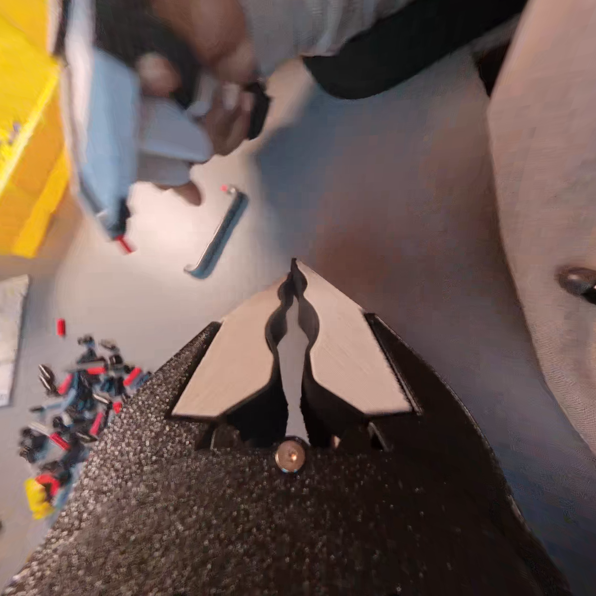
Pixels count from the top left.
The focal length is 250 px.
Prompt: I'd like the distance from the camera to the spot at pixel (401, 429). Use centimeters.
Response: 6.1 centimeters

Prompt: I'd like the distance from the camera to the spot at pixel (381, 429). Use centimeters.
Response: 6.1 centimeters

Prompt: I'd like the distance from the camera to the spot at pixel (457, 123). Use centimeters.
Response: 18.9 centimeters

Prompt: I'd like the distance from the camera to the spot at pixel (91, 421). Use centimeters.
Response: 19.7 centimeters

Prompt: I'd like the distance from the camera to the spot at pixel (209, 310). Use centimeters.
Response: 20.1 centimeters

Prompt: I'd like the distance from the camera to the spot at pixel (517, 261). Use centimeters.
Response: 13.3 centimeters

